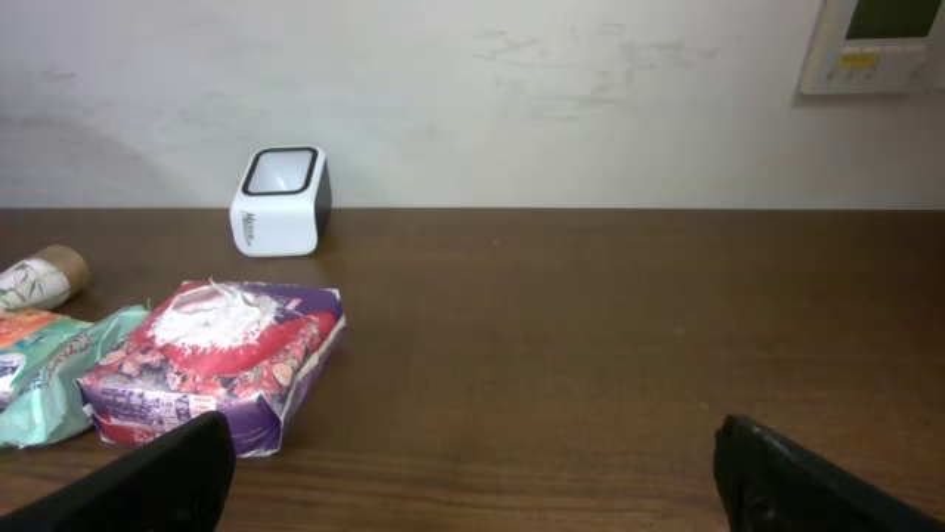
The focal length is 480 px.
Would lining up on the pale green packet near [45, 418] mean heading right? No.
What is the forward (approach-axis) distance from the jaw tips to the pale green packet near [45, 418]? About 0.145 m.
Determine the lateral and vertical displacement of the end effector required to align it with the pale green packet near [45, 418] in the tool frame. 0.253 m left; 0.130 m down.
